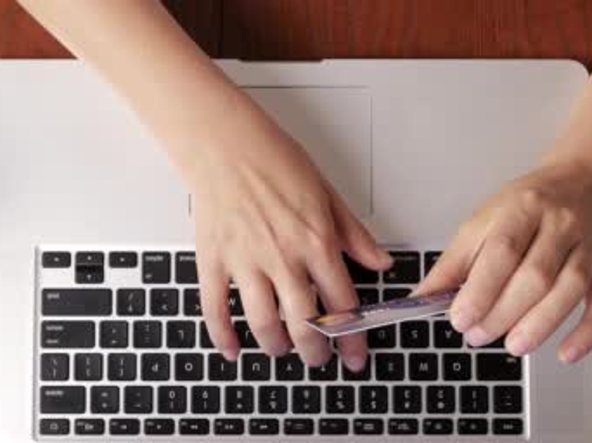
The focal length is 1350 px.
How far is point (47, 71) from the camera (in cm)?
79.7
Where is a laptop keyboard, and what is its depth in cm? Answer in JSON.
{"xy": [257, 395], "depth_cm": 77.8}
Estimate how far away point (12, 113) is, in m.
0.796
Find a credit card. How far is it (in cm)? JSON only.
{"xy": [381, 314], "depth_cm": 68.7}
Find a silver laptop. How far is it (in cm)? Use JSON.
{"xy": [257, 421], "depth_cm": 77.8}
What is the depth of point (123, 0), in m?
0.744
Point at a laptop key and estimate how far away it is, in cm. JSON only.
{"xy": [77, 301], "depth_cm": 77.9}
